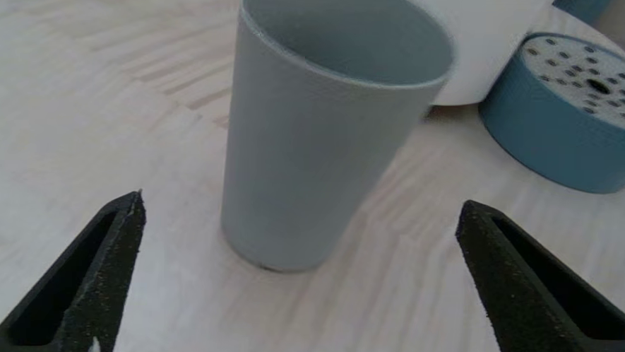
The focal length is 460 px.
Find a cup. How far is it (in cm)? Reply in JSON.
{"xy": [342, 49], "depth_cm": 21.0}
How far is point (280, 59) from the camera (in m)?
0.151
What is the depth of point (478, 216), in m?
0.124
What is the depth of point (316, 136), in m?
0.166
